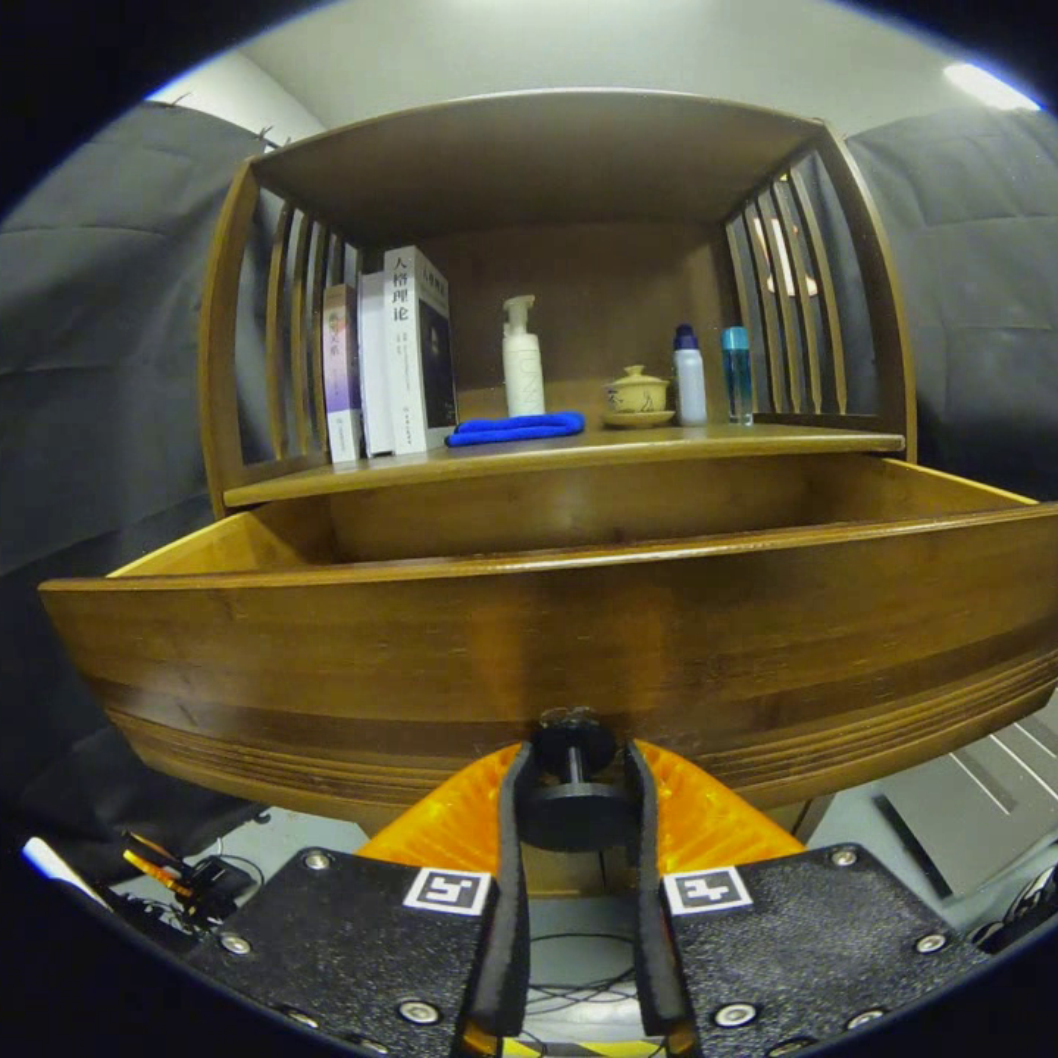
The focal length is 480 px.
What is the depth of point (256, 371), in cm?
61.6
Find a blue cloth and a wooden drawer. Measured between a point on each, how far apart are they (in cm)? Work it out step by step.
Blue cloth: pixel (484, 431), depth ≈ 47.8 cm
Wooden drawer: pixel (804, 614), depth ≈ 13.3 cm
Gap across the image ≈ 23.2 cm
Depth gap = 47.8 - 13.3 = 34.5 cm
Distance = √(gap across the image² + depth gap²) = √(23.2² + 34.5²) = 41.6 cm
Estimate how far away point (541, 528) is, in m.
0.411
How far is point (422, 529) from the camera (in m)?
0.409
